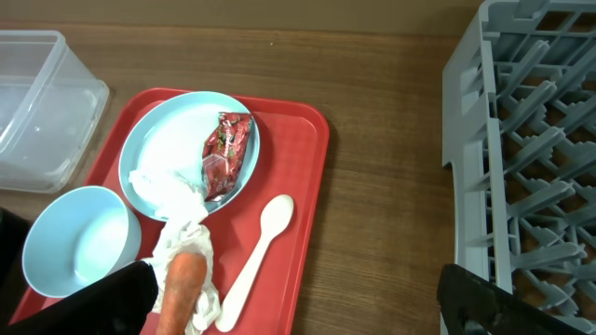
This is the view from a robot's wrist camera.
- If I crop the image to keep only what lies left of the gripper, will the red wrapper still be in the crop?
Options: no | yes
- yes
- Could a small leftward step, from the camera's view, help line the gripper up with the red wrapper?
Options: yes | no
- yes
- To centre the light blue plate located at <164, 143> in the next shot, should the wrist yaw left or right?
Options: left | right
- left
